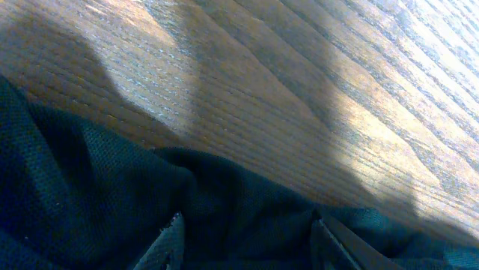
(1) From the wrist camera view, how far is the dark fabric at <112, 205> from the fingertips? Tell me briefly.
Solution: Distance from the claw tips to the dark fabric at <112, 205> is estimated at 4.6 cm.
